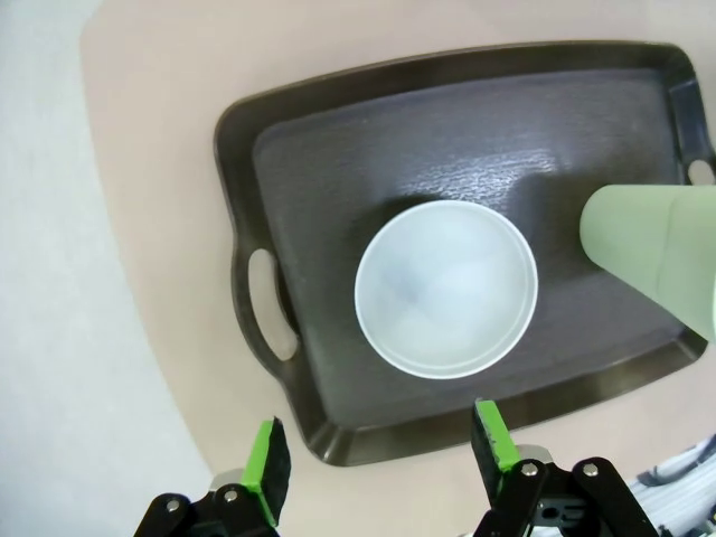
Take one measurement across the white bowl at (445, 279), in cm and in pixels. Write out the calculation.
Real size ≈ 12.1 cm
Edge pixels: (446, 200), (446, 378)
Size in the image = 378 − 200 = 178 px
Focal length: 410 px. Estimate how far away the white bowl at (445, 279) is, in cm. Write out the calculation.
Depth = focal length × real size / size in the image = 410 × 12.1 / 178 = 27.9 cm
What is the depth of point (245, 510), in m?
0.10
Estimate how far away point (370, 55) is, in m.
0.26
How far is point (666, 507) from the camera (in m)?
0.67
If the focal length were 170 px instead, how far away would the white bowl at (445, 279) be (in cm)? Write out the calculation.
Depth = focal length × real size / size in the image = 170 × 12.1 / 178 = 11.6 cm
